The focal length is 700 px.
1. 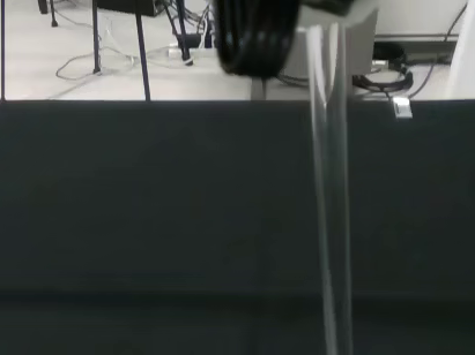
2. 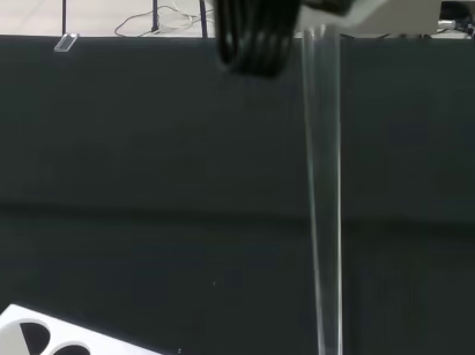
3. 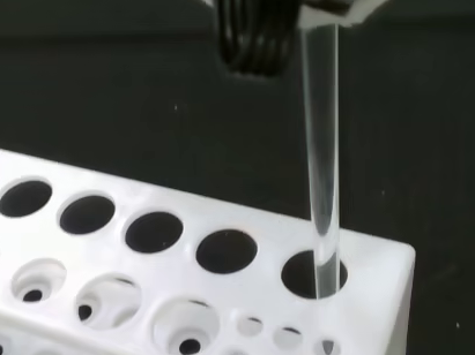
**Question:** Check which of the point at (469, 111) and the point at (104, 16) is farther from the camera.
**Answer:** The point at (104, 16) is more distant.

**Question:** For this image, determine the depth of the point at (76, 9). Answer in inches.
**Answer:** Its depth is about 20.9 inches.

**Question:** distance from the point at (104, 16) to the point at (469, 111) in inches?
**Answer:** 10.5 inches

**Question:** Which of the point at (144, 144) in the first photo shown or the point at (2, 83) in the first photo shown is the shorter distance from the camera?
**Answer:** That would be the point at (144, 144) in the first photo shown.

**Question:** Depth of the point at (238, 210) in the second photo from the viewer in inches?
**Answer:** Maybe 23.3 inches.

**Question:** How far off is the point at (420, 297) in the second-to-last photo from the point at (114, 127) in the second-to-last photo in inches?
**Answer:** About 13.7 inches apart.

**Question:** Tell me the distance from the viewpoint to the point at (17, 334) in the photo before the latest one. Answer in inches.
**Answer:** Roughly 15.4 inches from the viewpoint.

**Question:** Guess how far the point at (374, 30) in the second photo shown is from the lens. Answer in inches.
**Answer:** Maybe 92.9 inches.

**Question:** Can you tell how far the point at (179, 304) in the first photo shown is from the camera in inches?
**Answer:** That's 22.5 inches.

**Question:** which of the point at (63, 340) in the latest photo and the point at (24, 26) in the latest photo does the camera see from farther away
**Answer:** The point at (24, 26) in the latest photo is further.

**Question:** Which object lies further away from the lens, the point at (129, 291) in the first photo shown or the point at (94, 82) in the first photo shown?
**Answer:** The point at (94, 82) in the first photo shown, I'd say.

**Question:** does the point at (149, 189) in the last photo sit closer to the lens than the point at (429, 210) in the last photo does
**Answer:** yes

